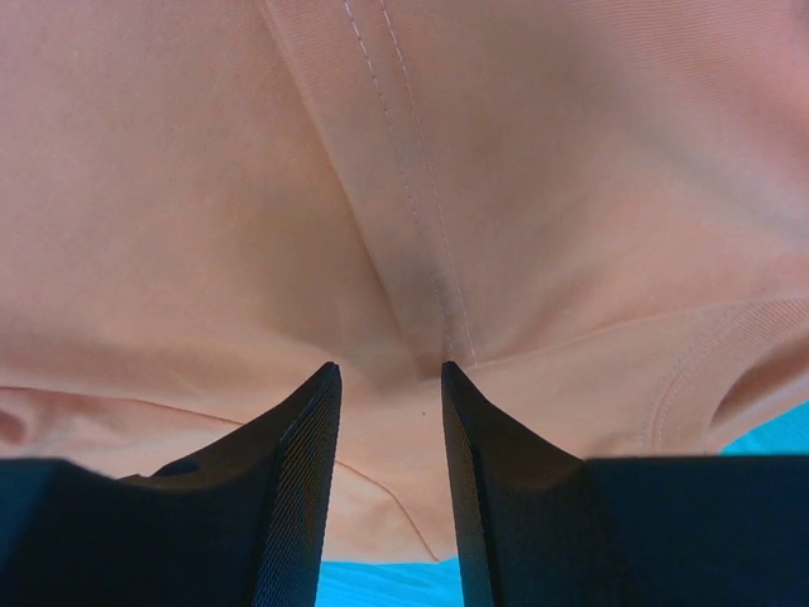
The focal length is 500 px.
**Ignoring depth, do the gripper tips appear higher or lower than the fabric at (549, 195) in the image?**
The gripper tips are lower in the image.

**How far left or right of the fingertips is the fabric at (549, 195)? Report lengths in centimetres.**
Close to 4.0 cm to the right.

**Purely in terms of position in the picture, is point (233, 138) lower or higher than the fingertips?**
In the picture, point (233, 138) appears higher than the fingertips.

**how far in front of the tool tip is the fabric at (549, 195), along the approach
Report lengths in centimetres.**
1.9 cm ahead.

